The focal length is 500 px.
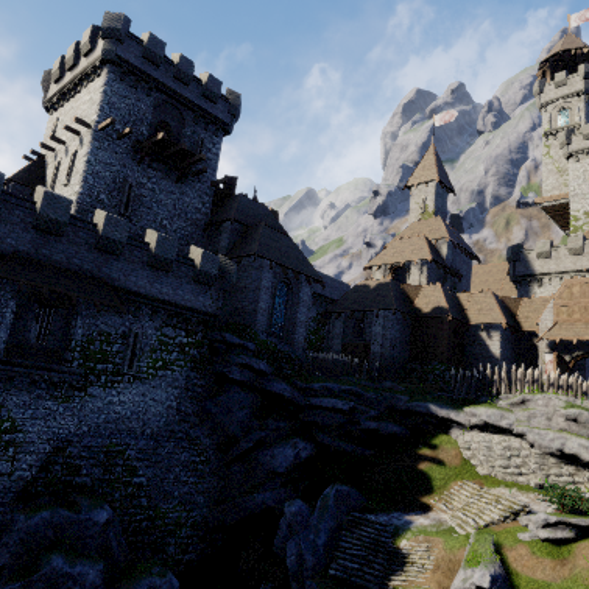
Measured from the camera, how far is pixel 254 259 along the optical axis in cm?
3193

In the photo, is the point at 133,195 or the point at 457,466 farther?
the point at 133,195

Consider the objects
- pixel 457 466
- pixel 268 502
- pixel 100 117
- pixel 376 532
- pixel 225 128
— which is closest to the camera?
pixel 376 532

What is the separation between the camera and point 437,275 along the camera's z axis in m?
45.9

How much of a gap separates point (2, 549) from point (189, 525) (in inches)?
379

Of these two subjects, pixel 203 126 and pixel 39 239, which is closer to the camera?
pixel 39 239

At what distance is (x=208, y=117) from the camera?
37.4 metres

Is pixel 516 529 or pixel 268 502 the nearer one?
pixel 516 529

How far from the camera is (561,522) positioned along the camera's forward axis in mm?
20429

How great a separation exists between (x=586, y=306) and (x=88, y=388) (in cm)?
3280

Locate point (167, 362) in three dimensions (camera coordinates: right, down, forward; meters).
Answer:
(-7.07, 3.74, 27.51)

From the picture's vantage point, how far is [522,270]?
176 ft

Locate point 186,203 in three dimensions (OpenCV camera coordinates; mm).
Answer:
(-7888, -6632, 35918)

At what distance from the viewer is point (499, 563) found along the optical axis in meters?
20.3

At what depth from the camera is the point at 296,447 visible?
2873cm

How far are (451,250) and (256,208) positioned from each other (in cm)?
2024

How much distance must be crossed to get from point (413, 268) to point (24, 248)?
107 ft

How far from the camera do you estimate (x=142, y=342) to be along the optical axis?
26.5 metres

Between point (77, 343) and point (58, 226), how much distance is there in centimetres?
559

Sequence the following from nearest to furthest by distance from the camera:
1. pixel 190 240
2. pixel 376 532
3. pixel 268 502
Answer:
pixel 376 532
pixel 268 502
pixel 190 240

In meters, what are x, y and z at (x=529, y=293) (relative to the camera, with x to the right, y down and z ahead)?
(24.60, -0.12, 53.10)

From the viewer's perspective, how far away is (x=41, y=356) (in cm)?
2300

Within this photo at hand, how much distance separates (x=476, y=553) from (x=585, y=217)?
154ft
